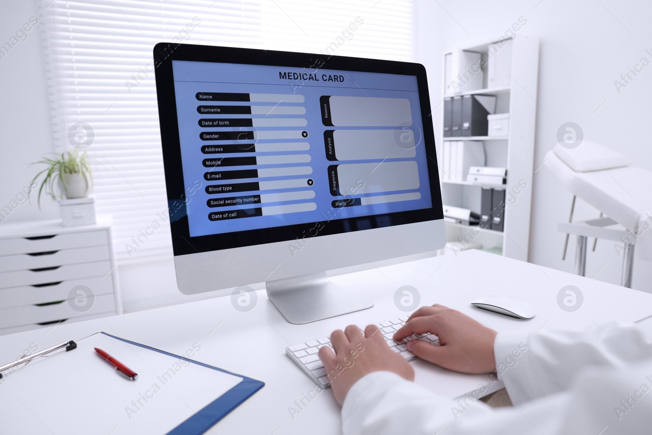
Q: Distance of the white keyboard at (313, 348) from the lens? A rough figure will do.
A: 73 cm
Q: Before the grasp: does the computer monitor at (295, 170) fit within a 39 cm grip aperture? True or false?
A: false
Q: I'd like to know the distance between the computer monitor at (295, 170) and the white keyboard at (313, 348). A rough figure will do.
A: 34 cm
